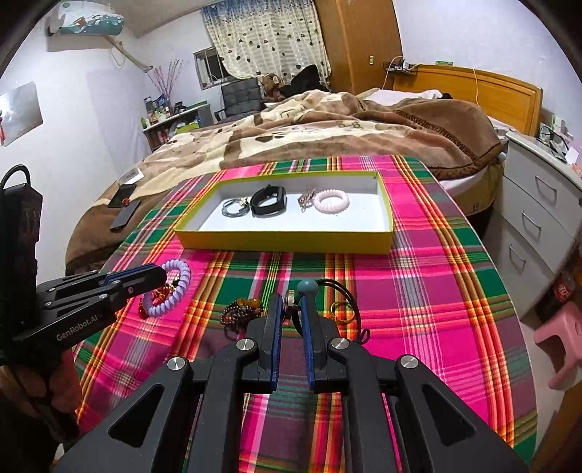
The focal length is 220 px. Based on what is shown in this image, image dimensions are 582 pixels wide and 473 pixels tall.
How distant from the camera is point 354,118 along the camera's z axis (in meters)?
0.99

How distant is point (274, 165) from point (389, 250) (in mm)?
343

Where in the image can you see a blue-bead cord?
(307,287)

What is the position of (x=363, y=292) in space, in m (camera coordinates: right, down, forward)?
(0.071, 0.047, 0.204)

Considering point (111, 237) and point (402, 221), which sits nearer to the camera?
point (402, 221)

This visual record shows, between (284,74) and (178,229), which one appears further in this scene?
(284,74)

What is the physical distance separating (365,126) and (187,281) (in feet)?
3.23

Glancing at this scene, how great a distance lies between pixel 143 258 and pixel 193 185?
0.819 feet

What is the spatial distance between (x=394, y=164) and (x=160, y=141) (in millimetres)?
2645

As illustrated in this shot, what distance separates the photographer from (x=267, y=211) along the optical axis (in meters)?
0.32

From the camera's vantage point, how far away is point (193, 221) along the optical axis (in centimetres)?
32.7

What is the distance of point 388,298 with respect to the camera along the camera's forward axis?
0.19 meters

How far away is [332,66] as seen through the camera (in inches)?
72.41

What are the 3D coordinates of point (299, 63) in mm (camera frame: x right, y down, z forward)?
(115, -2131, 2005)

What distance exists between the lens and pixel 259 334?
8.5 centimetres

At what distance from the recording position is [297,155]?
2.236 feet

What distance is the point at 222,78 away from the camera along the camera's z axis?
2.06m

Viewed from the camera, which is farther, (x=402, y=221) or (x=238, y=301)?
(x=402, y=221)
